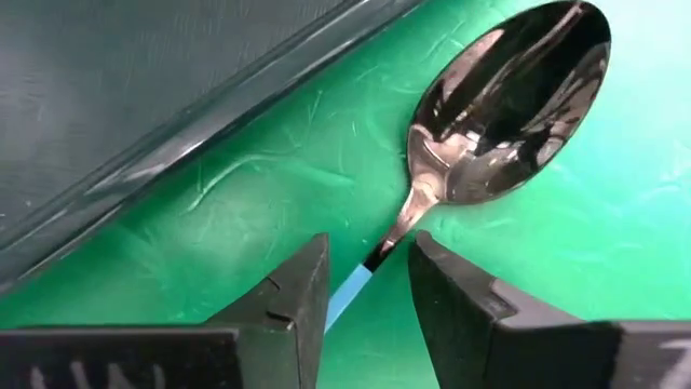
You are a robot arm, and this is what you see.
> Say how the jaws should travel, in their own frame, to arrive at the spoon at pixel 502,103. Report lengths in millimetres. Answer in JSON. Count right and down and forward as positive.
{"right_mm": 37, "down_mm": -44, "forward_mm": 12}
